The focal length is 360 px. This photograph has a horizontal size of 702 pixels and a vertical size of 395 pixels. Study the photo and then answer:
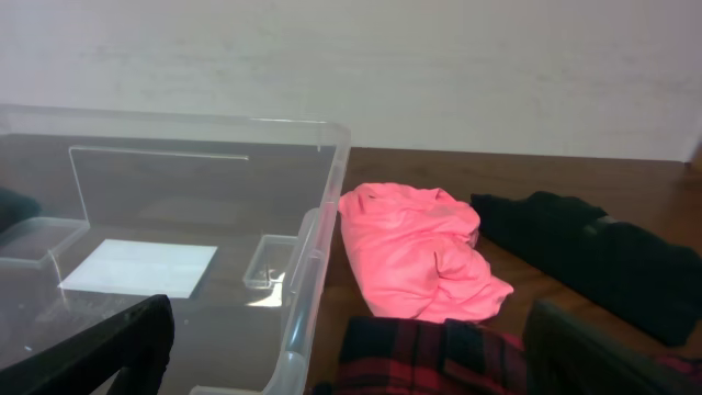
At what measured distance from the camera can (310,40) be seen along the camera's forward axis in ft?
1.728

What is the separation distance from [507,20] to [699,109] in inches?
13.88

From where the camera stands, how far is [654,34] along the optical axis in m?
0.513

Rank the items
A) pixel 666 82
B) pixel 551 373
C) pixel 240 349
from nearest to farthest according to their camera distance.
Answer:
pixel 551 373 < pixel 240 349 < pixel 666 82

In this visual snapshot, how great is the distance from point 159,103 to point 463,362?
0.584 m

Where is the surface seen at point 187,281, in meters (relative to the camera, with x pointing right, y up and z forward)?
(-0.144, -0.077, 0.318)

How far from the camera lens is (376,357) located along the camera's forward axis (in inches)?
8.47

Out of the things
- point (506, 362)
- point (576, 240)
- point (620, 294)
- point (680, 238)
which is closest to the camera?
point (506, 362)

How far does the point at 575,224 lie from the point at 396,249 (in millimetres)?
201

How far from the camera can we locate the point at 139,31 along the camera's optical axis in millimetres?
526

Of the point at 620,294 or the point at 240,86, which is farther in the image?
the point at 240,86

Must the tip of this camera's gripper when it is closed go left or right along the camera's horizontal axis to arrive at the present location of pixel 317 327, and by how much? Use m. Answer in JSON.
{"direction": "left", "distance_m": 0.024}

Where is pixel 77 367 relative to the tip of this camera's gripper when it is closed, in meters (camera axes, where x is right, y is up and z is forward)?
(-0.048, 0.004, -0.032)

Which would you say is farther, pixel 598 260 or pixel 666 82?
pixel 666 82

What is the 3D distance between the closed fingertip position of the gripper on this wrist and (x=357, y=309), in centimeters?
21.9

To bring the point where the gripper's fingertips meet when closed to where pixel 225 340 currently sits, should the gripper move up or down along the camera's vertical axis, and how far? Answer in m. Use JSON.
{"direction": "down", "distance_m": 0.075}

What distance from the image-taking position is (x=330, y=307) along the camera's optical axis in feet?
1.009

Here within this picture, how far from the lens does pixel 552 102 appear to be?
0.564 meters

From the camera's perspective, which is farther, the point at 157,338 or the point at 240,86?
the point at 240,86

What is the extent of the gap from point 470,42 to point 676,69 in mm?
318

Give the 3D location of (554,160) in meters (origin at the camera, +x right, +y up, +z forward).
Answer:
(0.342, 0.058, 0.585)

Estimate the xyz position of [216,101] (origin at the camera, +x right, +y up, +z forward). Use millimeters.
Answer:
(-212, 153, 574)

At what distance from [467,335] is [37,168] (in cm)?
42.6

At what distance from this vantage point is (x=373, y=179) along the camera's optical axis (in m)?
0.515

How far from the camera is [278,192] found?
0.341m

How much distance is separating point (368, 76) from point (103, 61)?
41.2 cm

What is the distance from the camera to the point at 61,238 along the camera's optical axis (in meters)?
0.369
